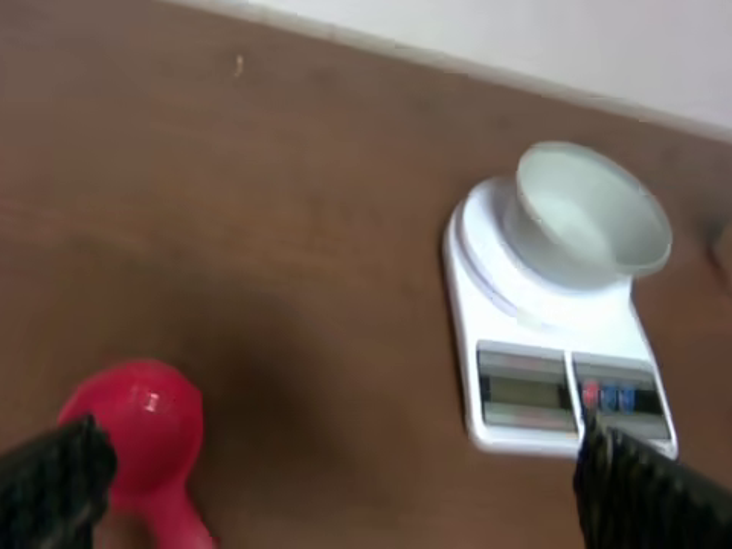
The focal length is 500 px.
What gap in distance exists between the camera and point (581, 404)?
0.326 meters

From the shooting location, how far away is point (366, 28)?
0.562 meters

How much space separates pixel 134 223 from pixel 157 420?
146mm

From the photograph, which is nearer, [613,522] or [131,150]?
[613,522]

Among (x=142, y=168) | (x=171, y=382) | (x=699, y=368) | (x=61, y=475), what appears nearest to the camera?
(x=61, y=475)

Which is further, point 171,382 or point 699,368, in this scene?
point 699,368

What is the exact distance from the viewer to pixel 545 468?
1.018 feet

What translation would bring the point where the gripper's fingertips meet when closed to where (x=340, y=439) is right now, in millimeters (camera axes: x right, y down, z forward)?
(-11, 60, 187)

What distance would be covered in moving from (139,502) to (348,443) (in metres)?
0.113

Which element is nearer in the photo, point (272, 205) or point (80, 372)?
point (80, 372)

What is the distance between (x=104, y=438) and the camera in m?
0.095

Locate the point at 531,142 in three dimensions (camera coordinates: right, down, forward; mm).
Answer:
(178, -142, 539)

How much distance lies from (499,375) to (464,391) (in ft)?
0.081

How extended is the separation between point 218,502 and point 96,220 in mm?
197

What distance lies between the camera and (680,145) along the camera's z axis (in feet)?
2.118

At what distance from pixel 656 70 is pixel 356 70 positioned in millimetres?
390

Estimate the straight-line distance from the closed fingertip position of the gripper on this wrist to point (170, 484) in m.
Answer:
0.163

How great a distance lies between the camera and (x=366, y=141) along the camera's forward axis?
45.5cm

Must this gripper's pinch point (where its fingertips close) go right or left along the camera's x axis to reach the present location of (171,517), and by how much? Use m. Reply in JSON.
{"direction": "left", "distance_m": 0.082}

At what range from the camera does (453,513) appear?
277mm

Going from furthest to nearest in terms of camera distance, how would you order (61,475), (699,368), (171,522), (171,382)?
1. (699,368)
2. (171,382)
3. (171,522)
4. (61,475)

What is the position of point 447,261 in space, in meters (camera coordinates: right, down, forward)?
(0.061, -0.010, 0.374)

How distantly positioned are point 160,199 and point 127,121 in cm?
8.7

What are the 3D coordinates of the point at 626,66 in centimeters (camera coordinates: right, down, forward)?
(32.1, -25.8, 62.0)

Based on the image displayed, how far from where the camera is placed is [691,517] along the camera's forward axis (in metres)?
0.068

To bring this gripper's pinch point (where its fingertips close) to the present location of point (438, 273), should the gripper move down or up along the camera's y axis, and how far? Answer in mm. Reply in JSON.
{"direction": "up", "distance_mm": 35}

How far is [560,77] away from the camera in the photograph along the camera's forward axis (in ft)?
2.052
